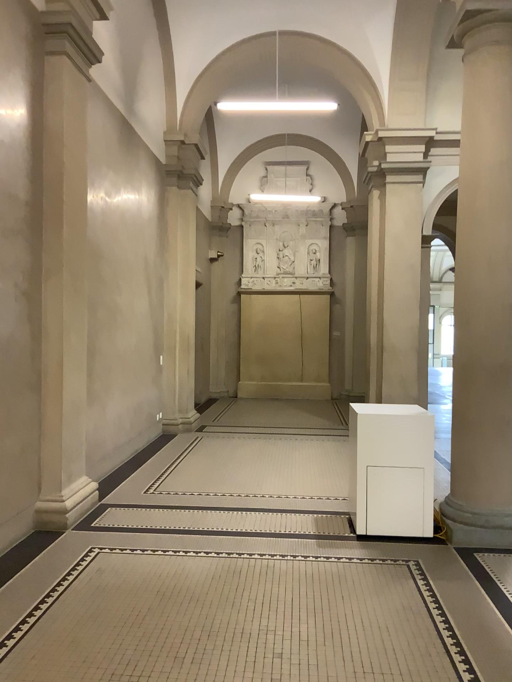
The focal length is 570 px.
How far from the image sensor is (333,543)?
436 cm

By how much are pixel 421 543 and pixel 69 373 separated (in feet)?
10.4

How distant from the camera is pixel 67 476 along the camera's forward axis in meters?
4.83

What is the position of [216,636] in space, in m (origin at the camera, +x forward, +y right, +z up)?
(3.02, -0.21, -1.61)

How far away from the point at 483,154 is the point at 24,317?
384 centimetres

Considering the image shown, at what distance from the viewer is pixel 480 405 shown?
177 inches

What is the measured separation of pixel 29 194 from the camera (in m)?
4.50

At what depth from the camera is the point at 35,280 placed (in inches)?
179

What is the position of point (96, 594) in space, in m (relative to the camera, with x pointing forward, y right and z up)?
(3.47, -0.97, -1.60)

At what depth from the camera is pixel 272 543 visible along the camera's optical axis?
4.32 m

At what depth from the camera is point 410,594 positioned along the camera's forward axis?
3523mm

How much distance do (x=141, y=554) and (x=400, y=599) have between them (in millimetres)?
1819

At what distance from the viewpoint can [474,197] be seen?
14.8ft

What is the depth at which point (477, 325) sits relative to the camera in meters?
4.51

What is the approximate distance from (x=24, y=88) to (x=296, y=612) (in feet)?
13.8

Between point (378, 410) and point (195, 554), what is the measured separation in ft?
5.97

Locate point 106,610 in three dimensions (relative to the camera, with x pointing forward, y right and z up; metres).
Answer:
(3.28, -0.86, -1.60)

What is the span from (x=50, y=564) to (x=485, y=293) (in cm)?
375
